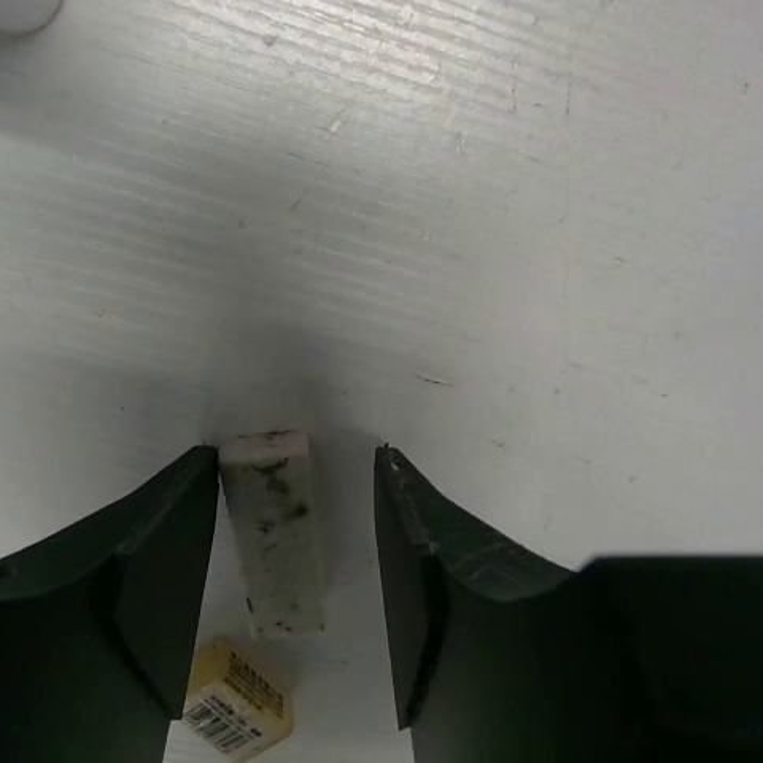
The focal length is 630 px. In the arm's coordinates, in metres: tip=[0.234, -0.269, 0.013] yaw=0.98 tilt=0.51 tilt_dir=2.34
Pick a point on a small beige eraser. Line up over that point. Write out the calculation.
Small beige eraser: pixel (266, 468)
Spot straight below the gripper: (293, 457)
Offset right in the image ≈ -0.007 m
Offset up in the image ≈ 0.003 m
Image right, in the arm's axes = (cos(yaw), sin(yaw)) = (cos(0.98), sin(0.98)) = (0.557, 0.830)
Image up, in the arm's axes = (-sin(yaw), cos(yaw)) = (-0.830, 0.557)
Move = offset right × image right + offset up × image up = -0.007 × (0.557, 0.830) + 0.003 × (-0.830, 0.557) = (-0.006, -0.004) m
Target = tip + move = (0.234, -0.269) + (-0.006, -0.004) = (0.228, -0.273) m
Length of the move = √((-0.006)² + (-0.004)²) = 0.007 m
Lined up before moving (within 0.02 m)? 0.007 < 0.02, so yes
